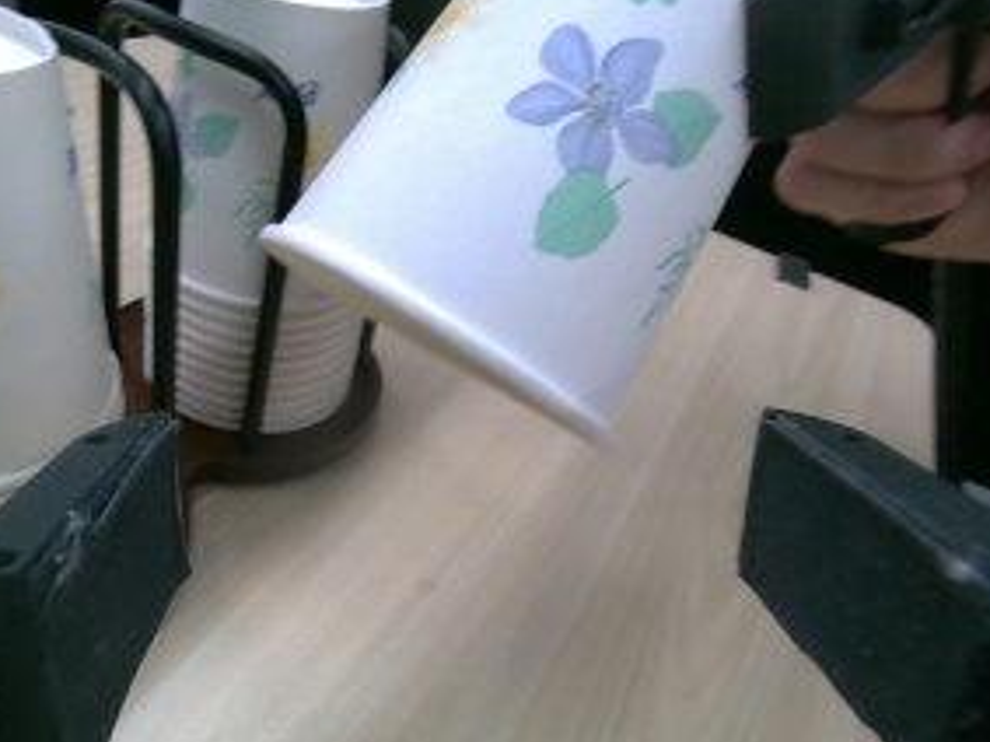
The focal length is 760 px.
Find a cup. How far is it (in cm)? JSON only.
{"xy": [557, 159], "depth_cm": 11.1}
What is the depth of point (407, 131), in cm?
11.4
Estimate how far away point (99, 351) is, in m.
0.17
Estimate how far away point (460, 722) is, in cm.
20.1
